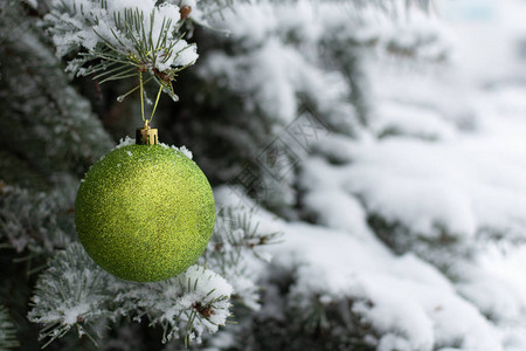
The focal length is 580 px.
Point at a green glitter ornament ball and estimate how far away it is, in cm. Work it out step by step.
Location: (145, 212)
Edges: (75, 221), (214, 204)
Apparent size = √((214 - 75)² + (221 - 204)²) = 140 px
True size ≈ 7.0 cm
Depth = focal length × true size / apparent size = 580 × 7.0 / 140 = 29.0 cm
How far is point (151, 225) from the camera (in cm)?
28.4
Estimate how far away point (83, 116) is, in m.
0.423
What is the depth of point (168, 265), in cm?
29.4
